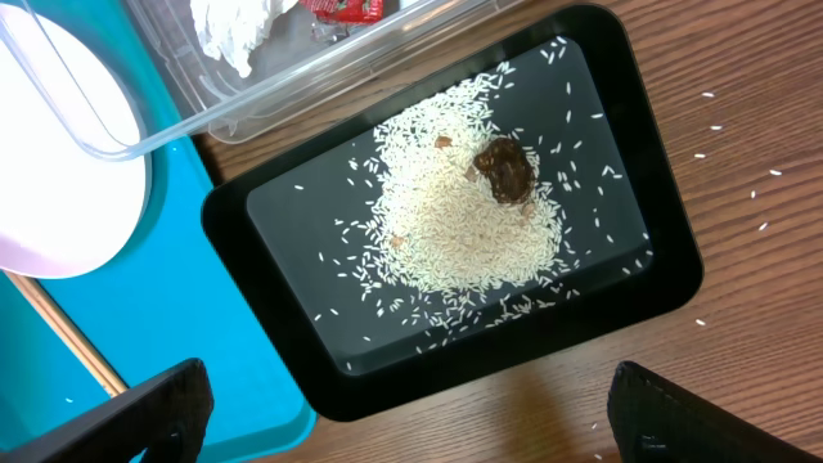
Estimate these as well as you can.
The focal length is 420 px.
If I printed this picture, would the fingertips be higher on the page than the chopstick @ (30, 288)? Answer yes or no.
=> no
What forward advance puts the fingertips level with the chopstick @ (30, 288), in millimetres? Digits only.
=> 209
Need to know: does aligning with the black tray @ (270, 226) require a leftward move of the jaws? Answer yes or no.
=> yes
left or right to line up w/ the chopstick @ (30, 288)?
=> left
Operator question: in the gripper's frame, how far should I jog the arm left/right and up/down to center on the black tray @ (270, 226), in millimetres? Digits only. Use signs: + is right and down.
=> (-101, 53)
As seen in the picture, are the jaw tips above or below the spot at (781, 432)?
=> above
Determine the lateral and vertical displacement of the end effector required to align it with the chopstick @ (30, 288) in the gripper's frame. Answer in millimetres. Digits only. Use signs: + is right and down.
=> (-306, 110)
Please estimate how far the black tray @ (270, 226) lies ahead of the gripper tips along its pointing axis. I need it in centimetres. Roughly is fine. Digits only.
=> 20
